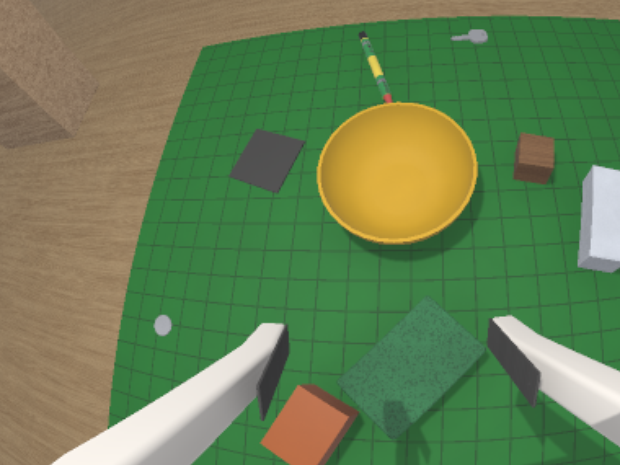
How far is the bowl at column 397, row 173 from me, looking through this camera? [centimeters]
36.7 cm
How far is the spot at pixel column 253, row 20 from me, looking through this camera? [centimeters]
167.8 cm
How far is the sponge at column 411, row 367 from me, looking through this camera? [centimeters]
27.7 cm
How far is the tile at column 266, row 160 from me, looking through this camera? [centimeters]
41.8 cm
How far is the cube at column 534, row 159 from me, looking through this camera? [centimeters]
30.1 cm
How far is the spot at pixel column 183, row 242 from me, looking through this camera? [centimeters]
41.3 cm
